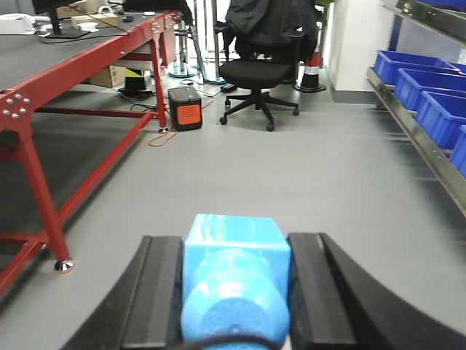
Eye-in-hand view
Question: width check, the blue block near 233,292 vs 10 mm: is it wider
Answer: Yes.

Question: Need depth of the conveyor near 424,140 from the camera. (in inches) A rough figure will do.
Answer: 71 in.

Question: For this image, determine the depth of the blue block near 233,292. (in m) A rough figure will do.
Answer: 0.08 m.

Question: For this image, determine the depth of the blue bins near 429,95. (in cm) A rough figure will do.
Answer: 185 cm.

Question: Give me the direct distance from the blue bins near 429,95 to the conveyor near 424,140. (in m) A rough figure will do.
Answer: 0.24 m.

